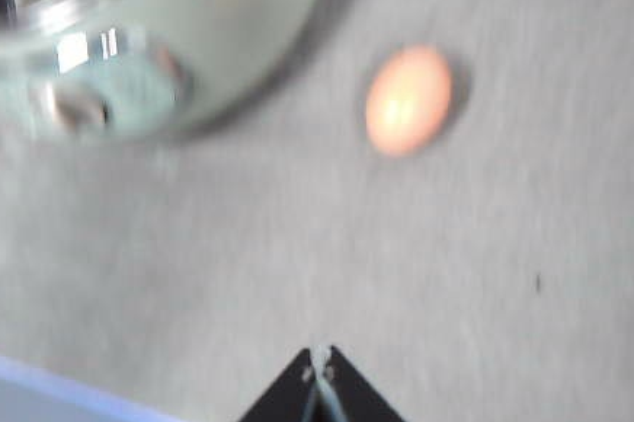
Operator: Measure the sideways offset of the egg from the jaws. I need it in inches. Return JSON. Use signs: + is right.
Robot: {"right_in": 2.0}
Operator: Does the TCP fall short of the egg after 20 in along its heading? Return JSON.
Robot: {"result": false}
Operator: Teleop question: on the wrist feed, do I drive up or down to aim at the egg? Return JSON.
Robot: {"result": "up"}
